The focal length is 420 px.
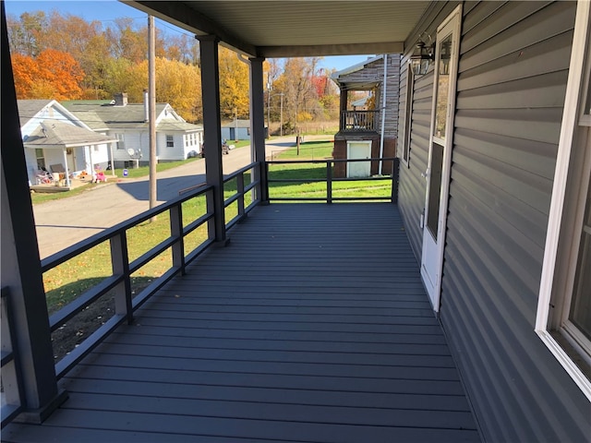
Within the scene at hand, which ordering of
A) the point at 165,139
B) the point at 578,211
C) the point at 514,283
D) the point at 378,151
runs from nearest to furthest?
the point at 578,211 → the point at 514,283 → the point at 378,151 → the point at 165,139

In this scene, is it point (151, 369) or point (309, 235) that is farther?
point (309, 235)

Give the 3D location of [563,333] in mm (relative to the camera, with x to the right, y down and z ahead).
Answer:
(788, 329, 1245)

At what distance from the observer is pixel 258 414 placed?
2.08 metres

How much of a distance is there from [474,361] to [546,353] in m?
0.89

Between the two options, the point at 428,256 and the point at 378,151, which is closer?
the point at 428,256

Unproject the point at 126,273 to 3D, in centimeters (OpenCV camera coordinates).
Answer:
(-114, 35, 286)

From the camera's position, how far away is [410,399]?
2.17m

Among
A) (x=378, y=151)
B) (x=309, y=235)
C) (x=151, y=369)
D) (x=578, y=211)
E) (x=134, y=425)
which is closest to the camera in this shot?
(x=578, y=211)

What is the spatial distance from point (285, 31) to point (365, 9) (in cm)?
134

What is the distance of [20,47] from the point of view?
22.0m

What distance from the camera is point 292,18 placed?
4387mm

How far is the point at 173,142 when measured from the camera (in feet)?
90.9

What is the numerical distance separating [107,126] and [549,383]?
2804cm

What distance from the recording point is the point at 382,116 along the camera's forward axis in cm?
1412

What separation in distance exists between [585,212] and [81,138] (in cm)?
2306

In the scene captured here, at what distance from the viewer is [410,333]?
9.37 ft

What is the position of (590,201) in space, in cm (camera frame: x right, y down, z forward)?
(78, -5, 112)

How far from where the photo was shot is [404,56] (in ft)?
21.3

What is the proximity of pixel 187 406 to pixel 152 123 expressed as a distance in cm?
1109

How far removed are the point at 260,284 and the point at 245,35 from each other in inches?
133

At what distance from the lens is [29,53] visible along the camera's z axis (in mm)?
22688
